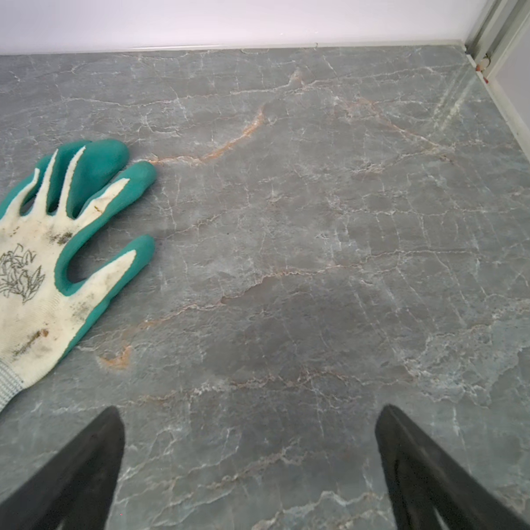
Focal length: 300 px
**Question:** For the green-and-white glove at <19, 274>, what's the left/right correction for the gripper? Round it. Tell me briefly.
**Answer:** For the green-and-white glove at <19, 274>: 14 centimetres left.

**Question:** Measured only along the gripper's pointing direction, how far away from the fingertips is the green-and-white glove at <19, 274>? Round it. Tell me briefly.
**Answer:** Close to 10 centimetres.

